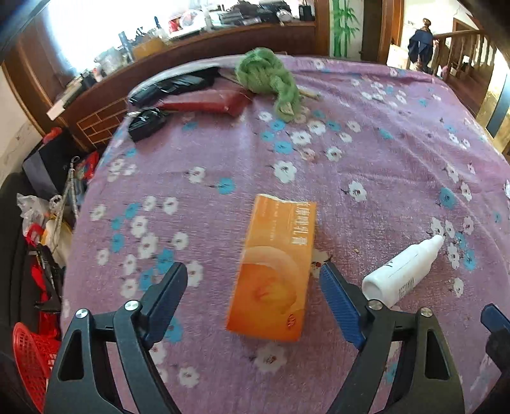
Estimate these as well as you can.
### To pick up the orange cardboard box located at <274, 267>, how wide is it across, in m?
0.046 m

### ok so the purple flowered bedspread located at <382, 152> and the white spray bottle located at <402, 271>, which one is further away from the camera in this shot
the purple flowered bedspread

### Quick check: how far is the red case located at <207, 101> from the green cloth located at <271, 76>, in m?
0.100 m

